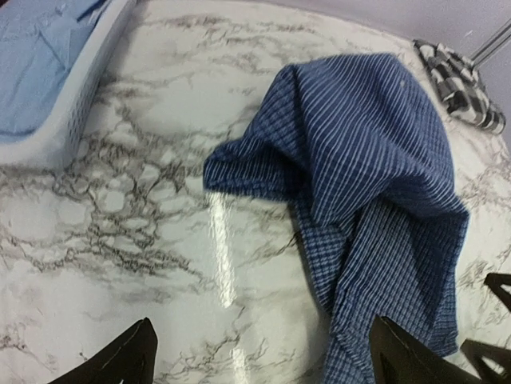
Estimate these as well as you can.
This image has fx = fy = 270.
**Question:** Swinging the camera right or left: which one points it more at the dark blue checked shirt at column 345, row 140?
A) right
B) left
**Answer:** A

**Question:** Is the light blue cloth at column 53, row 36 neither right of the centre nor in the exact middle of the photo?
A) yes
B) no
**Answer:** A

